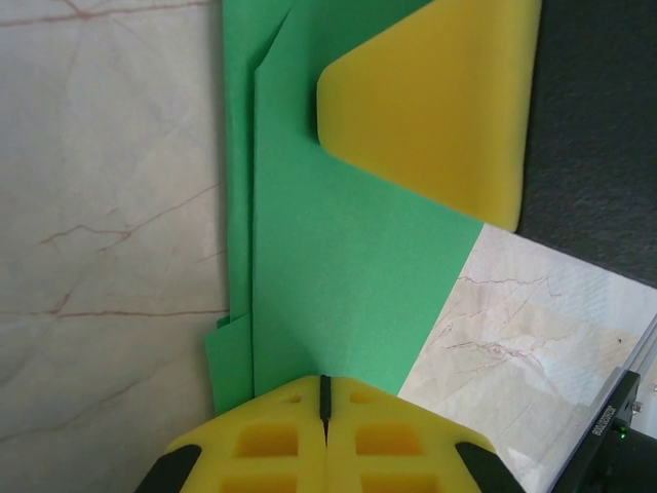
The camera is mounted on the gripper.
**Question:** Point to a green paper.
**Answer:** (x=339, y=257)

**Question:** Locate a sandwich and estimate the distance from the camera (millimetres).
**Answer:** This image doesn't seem to have a sandwich in it.

